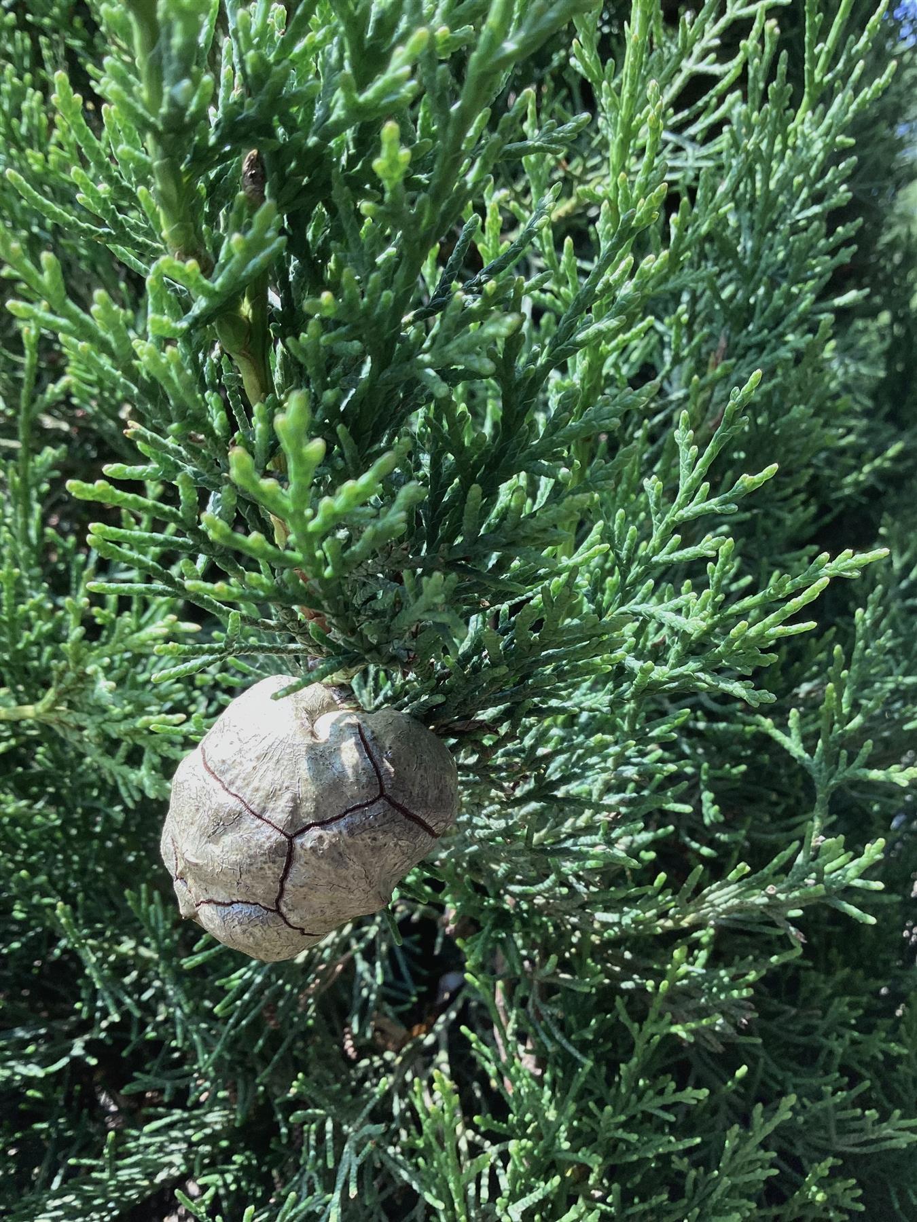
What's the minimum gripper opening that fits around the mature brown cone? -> 0.031 m
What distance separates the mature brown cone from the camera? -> 0.118 m
